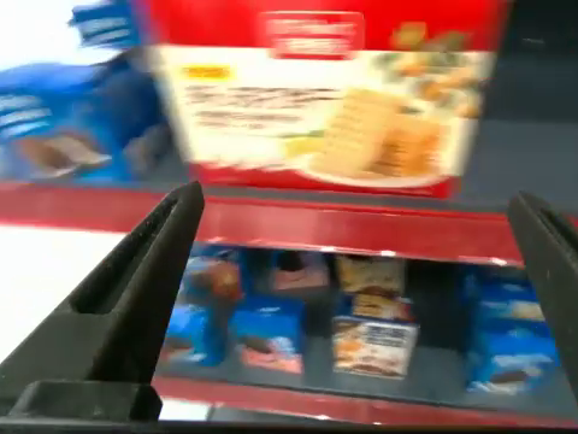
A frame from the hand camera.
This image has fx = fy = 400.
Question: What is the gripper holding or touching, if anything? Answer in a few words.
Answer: Nothing that can be seen

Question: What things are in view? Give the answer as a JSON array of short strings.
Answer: ["red and cream cracker box", "blue snack packs", "small snack boxes", "shelves with red edges", "black gripper fingers"]

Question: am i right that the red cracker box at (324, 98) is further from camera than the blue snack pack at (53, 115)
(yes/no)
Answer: No

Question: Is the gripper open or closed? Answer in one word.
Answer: Open

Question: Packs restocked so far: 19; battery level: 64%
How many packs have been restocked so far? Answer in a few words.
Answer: 19 packs

